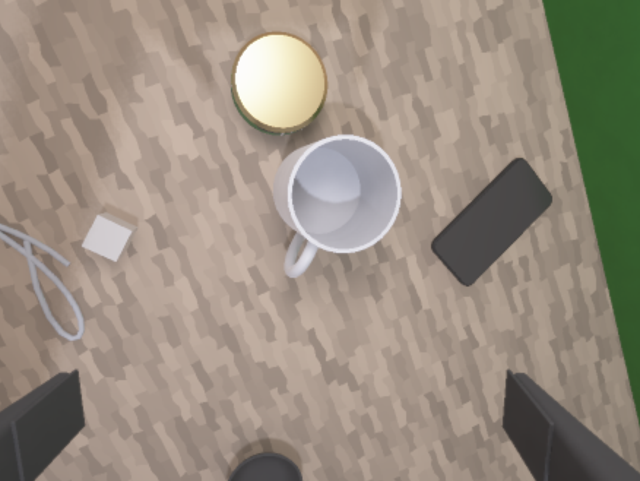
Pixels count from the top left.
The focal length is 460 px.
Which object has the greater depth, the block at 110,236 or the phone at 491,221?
It's the phone.
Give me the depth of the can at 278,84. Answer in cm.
That's 39.9cm.
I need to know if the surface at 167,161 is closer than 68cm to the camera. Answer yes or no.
yes
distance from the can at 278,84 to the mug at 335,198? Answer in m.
0.120m or so.
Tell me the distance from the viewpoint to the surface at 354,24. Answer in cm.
I'd say 43.9cm.
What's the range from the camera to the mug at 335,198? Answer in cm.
Maybe 45.4cm.
